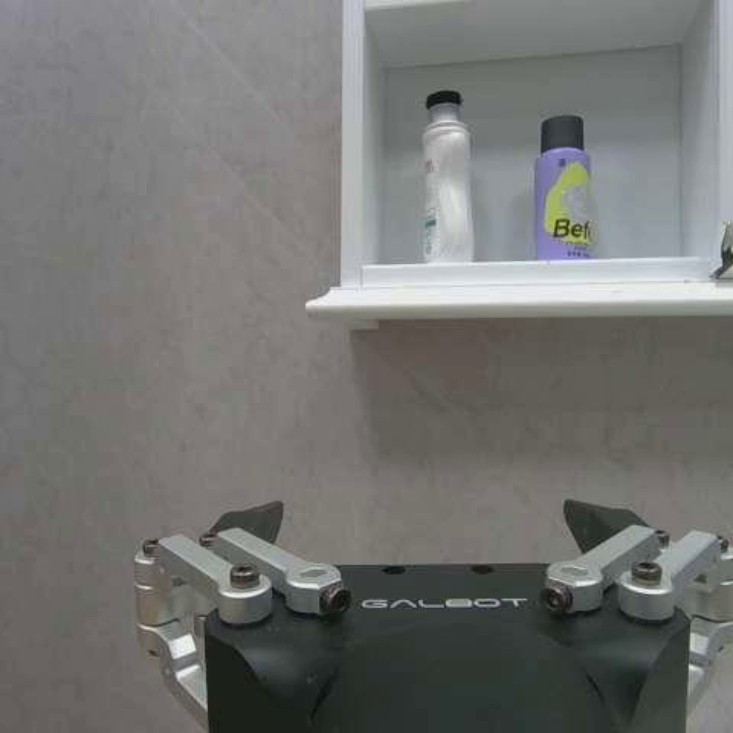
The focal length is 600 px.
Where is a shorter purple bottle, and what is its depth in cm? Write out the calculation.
Pixel: (562, 174)
Edge pixels: (535, 187), (588, 187)
Span in the image = 588 - 535 = 53 px
True span ≈ 4.1 cm
Depth = focal length × true span / span in the image = 600 × 4.1 / 53 = 46.4 cm
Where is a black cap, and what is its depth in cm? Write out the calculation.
Pixel: (562, 130)
Edge pixels: (541, 134), (582, 131)
Span in the image = √((582 - 541)² + (134 - 131)²) = 41 px
True span ≈ 3.2 cm
Depth = focal length × true span / span in the image = 600 × 3.2 / 41 = 46.8 cm
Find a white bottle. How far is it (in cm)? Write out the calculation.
Pixel: (449, 243)
Edge pixels: (425, 176), (469, 176)
Span in the image = 469 - 425 = 44 px
True span ≈ 3.6 cm
Depth = focal length × true span / span in the image = 600 × 3.6 / 44 = 49.1 cm
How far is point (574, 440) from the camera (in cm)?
53.5
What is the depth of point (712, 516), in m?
0.513
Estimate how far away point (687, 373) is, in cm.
51.8
